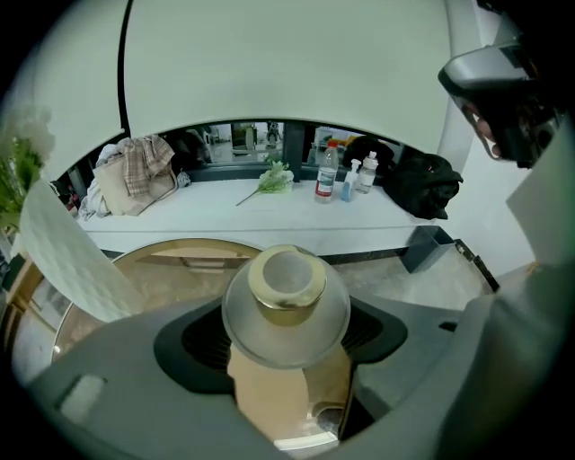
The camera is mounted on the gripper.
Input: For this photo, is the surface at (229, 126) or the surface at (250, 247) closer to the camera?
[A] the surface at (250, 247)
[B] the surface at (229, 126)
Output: A
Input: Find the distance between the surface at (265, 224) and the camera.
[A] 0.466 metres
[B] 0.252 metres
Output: A
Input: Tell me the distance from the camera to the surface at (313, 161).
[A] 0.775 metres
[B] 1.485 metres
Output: A
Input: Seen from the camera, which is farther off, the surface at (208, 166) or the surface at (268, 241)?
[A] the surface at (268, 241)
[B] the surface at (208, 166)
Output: B
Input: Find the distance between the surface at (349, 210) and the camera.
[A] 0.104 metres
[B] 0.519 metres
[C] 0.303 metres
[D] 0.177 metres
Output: B
